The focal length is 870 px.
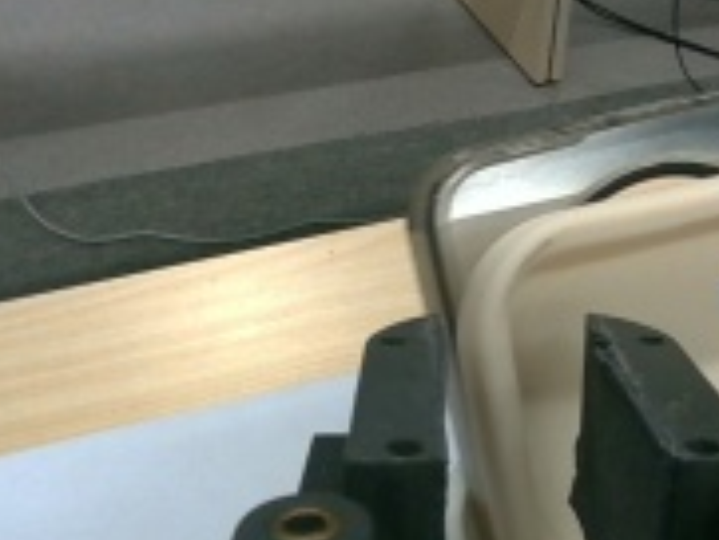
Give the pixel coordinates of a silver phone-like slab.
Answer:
(637, 156)

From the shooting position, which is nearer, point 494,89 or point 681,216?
point 681,216

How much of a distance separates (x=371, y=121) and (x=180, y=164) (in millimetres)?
365

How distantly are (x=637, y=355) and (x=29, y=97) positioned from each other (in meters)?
1.86

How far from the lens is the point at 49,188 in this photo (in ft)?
5.05

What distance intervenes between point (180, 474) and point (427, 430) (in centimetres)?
18.6

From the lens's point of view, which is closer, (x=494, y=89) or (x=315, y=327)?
(x=315, y=327)

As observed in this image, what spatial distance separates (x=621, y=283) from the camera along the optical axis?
0.10 metres

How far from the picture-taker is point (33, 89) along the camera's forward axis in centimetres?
181.7

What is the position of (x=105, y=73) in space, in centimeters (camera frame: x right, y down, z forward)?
(-51.4, -39.9, 185.8)

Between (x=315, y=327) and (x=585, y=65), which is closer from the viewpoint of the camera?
(x=315, y=327)

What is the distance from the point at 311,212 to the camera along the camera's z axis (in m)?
1.46

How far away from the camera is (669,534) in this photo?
0.07 m

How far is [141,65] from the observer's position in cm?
188.5

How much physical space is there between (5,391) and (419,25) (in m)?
1.80

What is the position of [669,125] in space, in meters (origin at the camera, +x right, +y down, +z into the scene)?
(0.046, -0.022, 0.126)

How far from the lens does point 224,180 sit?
5.037ft

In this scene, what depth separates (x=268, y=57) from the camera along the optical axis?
1.89m
